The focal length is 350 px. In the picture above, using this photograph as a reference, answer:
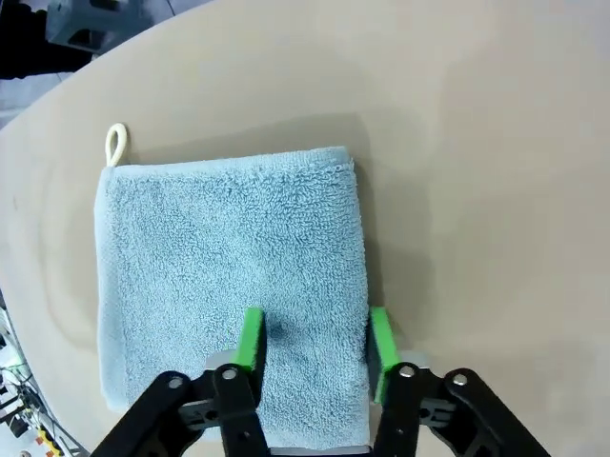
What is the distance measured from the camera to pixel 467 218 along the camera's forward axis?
0.417ft

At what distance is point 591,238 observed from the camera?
105 millimetres

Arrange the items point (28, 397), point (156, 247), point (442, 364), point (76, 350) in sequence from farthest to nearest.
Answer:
point (28, 397) → point (76, 350) → point (156, 247) → point (442, 364)

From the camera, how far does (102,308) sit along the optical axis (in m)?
0.188

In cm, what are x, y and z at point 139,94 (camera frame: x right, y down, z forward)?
(-10.3, -8.7, 18.4)

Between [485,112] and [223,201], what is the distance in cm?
11.3

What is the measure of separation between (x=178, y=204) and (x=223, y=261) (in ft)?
0.126

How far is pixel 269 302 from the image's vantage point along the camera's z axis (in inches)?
5.78

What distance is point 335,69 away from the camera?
13.4 cm

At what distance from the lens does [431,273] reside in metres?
0.139

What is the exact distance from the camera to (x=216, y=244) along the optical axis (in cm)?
15.5

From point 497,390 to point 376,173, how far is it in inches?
4.66

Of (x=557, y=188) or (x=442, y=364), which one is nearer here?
(x=557, y=188)

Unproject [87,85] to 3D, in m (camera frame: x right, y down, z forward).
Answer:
(-0.165, -0.114, 0.207)

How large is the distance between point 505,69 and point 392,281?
101 millimetres

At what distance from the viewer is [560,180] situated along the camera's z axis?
0.350 ft

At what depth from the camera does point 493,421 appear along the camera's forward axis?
0.074 m

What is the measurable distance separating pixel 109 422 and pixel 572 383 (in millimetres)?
488

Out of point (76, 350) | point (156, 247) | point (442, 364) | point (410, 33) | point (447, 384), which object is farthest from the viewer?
point (76, 350)

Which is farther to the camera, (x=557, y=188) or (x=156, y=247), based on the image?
(x=156, y=247)

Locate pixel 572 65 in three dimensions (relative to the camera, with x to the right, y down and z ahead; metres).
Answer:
(0.102, -0.066, 0.092)

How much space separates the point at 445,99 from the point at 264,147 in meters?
0.083

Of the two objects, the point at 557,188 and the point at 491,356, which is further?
the point at 491,356
